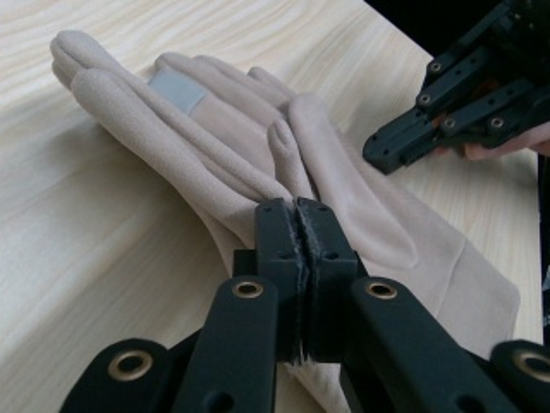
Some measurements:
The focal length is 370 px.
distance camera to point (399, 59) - 14.0 in
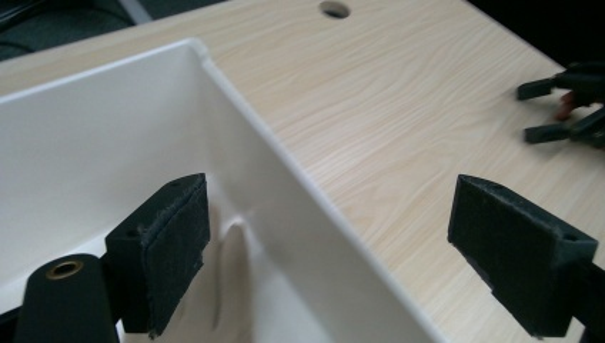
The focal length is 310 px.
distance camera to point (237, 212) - 10.9 in
